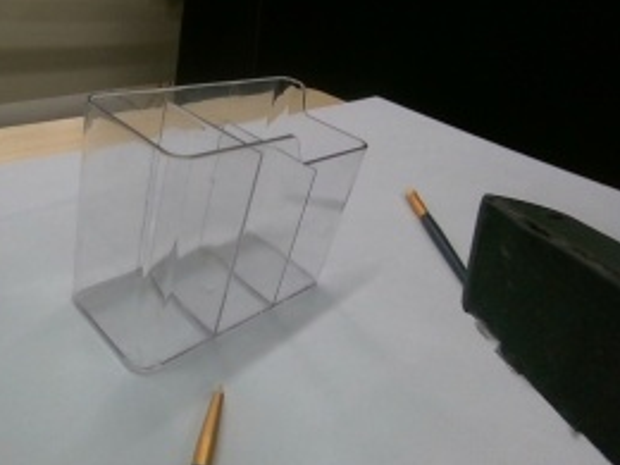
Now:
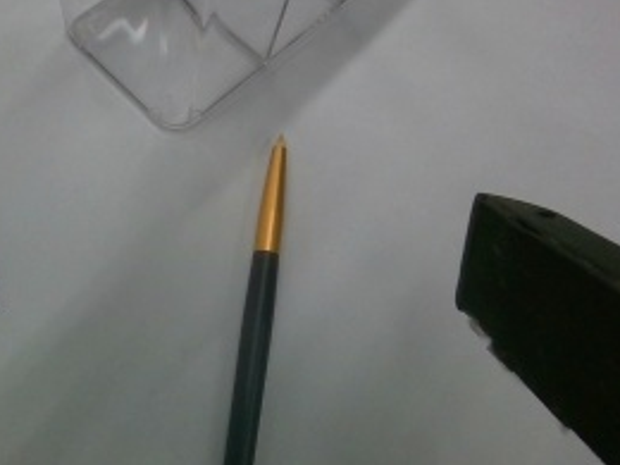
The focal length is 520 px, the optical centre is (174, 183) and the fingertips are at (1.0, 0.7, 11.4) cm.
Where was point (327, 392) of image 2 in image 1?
out of view
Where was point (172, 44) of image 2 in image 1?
[146, 314]
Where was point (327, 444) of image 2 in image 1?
out of view
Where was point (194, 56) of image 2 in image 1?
[159, 323]
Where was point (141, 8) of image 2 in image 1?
[127, 290]
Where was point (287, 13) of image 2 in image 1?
[227, 301]
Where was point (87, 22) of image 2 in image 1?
[87, 294]
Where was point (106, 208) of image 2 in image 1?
[77, 421]
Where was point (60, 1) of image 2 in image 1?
[74, 279]
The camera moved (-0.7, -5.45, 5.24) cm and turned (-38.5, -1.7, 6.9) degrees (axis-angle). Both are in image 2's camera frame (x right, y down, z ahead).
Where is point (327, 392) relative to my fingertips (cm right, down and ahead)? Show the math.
Same point in image 1: out of view, so can't triangulate
Depth by eye ≈ 13.6 cm
Right of the camera = (x - centre x) · depth / focal length = (327 - 174) · 13.6 / 520 = 4.0 cm
Down from the camera = (y - centre y) · depth / focal length = (392 - 183) · 13.6 / 520 = 5.5 cm
Offset = (right, down, depth) - fingertips = (4.0, 5.5, 13.6) - (1.0, 0.7, 11.4) = (3.0, 4.8, 2.2) cm
If I closed now, would that point be between the fingertips? no
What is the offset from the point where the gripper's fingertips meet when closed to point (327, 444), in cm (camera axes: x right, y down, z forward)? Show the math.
Same point in image 1: out of view, so can't triangulate
Depth by eye ≈ 13.1 cm
Right of the camera = (x - centre x) · depth / focal length = (327 - 174) · 13.1 / 520 = 3.9 cm
Down from the camera = (y - centre y) · depth / focal length = (444 - 183) · 13.1 / 520 = 6.6 cm
Offset = (right, down, depth) - fingertips = (3.9, 6.6, 13.1) - (1.0, 0.7, 11.4) = (2.9, 5.9, 1.7) cm
If I closed now, would that point be between the fingertips? no
